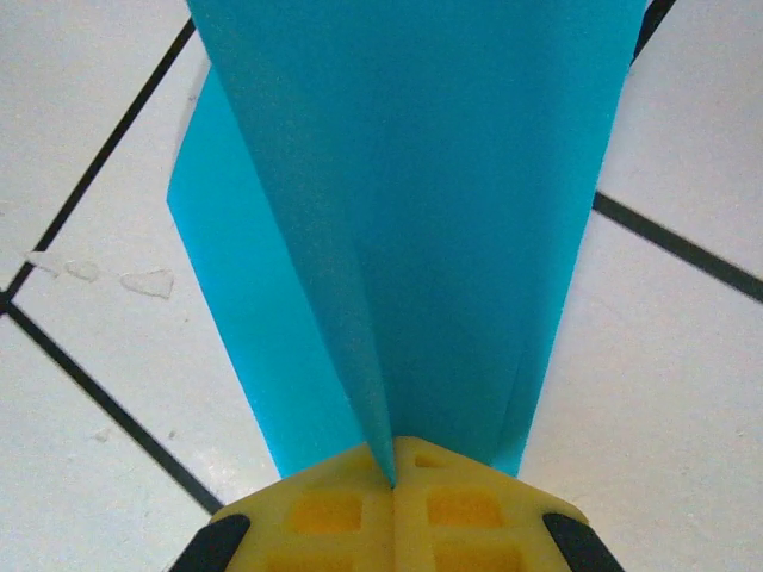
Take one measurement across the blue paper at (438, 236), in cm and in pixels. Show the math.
Real size ~ 9.1 cm
Edges: (183, 236), (579, 236)
Apparent size = 579 - 183 = 396 px
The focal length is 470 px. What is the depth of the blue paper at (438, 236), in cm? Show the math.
Depth = focal length * real size / apparent size = 470 * 9.1 / 396 = 10.8 cm
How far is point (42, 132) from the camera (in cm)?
13.1
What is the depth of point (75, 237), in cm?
12.3
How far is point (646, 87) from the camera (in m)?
0.095
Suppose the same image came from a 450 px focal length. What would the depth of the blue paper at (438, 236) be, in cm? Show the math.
Depth = focal length * real size / apparent size = 450 * 9.1 / 396 = 10.3 cm
